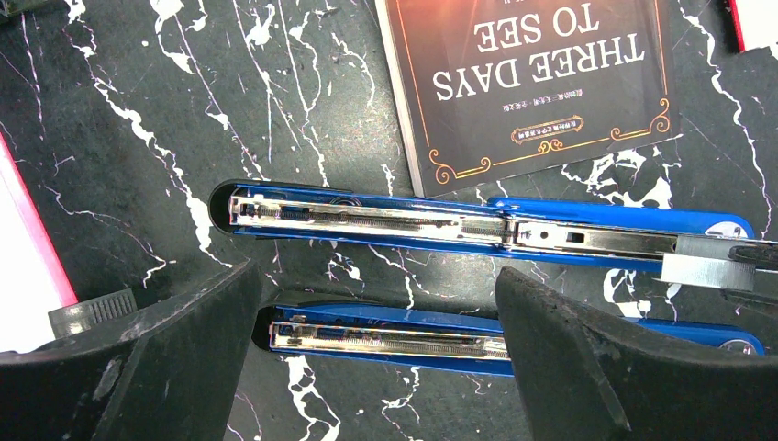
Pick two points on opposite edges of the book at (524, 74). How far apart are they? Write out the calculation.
Physical span ≈ 14.4 cm
Edges: (395, 100), (671, 45)
Span in the image = √((671 − 395)² + (100 − 45)²) = 281 px
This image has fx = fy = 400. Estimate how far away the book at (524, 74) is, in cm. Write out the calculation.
Distance = focal length × physical span ÷ span in the image = 400 × 14.4 ÷ 281 = 20.5 cm
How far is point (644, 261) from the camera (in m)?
0.195
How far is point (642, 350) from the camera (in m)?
0.070
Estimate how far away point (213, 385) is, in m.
0.109
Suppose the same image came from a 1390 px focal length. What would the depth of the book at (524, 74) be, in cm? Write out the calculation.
Distance = focal length × physical span ÷ span in the image = 1390 × 14.4 ÷ 281 = 71.2 cm
